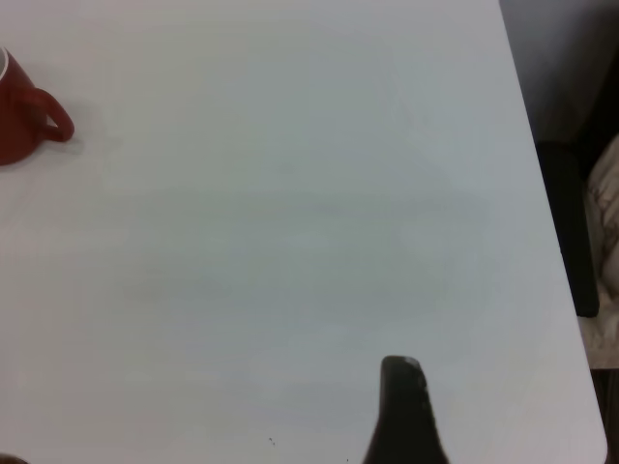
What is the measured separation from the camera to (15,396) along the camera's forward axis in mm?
465

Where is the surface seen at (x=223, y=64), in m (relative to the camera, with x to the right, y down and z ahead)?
(-0.086, -0.185, 0.633)

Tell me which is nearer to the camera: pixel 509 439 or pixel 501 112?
pixel 509 439

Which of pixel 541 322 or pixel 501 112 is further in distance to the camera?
pixel 501 112

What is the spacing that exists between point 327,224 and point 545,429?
24.3 cm

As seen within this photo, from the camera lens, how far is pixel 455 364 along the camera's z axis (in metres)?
0.478

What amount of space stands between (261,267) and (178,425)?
0.482 ft

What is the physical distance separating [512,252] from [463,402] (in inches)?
5.69

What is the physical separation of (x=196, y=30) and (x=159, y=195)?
0.711 feet

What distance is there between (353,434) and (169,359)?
15.8 cm

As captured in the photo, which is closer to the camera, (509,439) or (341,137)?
(509,439)

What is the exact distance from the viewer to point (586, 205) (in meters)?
0.861

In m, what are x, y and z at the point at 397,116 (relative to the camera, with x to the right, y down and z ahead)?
(0.094, -0.123, 0.599)

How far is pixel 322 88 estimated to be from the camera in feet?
2.024

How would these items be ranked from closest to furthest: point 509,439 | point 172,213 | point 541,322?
point 509,439 → point 541,322 → point 172,213

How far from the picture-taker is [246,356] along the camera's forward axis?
481 mm

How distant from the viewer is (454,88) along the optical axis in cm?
61.7

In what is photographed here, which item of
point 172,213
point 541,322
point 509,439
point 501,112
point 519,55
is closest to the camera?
point 509,439

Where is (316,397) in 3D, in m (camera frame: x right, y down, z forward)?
(0.010, 0.127, 0.465)

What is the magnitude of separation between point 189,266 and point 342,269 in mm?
136

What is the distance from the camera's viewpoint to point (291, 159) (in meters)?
0.574

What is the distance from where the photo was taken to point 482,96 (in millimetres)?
612

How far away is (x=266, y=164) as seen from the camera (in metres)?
0.571
